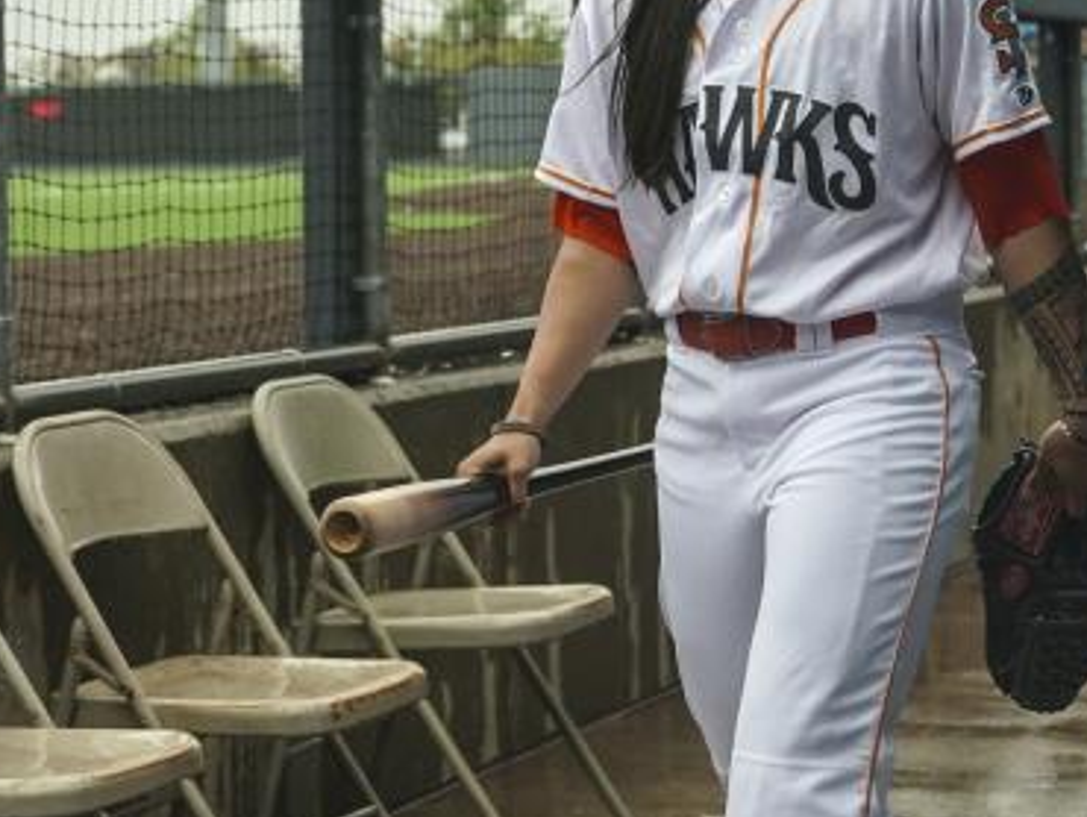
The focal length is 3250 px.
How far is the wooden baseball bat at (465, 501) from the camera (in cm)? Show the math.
Edges: (317, 534), (650, 463)
True span ≈ 39.7 cm
Span in the image = sqrt((650 - 317)^2 + (534 - 463)^2) = 340 px
Depth = focal length * true span / span in the image = 3250 * 39.7 / 340 = 379.5 cm
